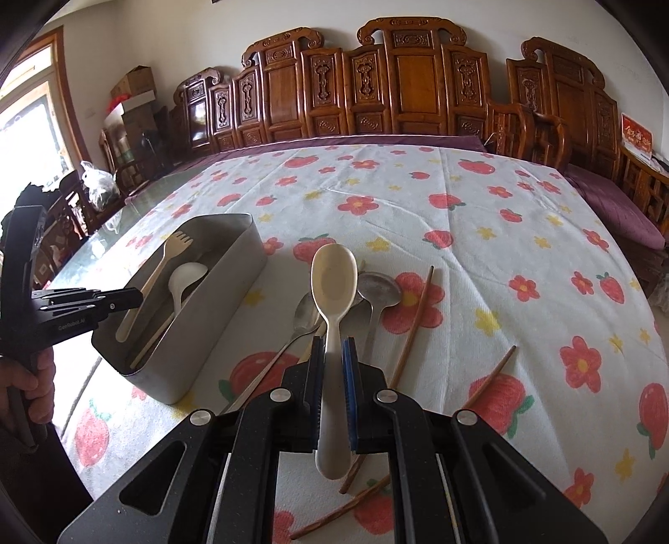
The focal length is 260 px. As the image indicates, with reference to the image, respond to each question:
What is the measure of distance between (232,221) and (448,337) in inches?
10.18

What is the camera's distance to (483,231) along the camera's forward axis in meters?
0.27

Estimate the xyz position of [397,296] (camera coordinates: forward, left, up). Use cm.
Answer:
(21.5, -5.5, -1.2)

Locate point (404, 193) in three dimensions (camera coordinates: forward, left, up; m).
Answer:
(0.358, -0.106, 0.132)

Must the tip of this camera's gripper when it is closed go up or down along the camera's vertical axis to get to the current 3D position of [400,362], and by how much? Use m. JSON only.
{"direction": "down", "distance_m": 0.022}

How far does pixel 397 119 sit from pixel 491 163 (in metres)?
0.77

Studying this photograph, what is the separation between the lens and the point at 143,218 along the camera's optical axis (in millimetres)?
526

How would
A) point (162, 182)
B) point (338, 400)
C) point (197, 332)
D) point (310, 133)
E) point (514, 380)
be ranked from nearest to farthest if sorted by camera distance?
point (338, 400) → point (514, 380) → point (197, 332) → point (162, 182) → point (310, 133)

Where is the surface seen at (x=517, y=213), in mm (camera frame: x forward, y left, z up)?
(292, -265, 99)

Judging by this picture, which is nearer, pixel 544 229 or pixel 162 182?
pixel 544 229

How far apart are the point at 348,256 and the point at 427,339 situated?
0.294 ft

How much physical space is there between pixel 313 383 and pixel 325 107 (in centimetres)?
135.6

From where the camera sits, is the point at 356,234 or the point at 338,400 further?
the point at 356,234

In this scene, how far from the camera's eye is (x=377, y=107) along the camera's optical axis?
1.00 metres

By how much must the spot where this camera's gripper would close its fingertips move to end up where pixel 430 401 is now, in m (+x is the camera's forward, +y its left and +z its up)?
(0.023, -0.065, -0.044)

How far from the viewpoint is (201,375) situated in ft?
0.63

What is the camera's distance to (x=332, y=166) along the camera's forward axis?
0.48m

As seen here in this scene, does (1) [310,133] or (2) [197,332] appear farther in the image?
(1) [310,133]

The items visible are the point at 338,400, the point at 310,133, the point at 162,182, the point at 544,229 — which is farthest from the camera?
the point at 310,133

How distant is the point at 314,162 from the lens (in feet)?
1.71

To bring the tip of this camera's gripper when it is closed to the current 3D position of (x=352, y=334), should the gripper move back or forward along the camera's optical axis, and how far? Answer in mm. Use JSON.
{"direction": "forward", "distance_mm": 73}

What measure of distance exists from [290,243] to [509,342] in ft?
0.84

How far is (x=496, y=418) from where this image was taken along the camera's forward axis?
13.1cm

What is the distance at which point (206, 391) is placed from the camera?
0.18m

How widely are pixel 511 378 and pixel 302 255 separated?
239 millimetres

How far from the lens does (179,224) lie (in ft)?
1.40

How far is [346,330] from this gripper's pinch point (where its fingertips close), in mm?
77
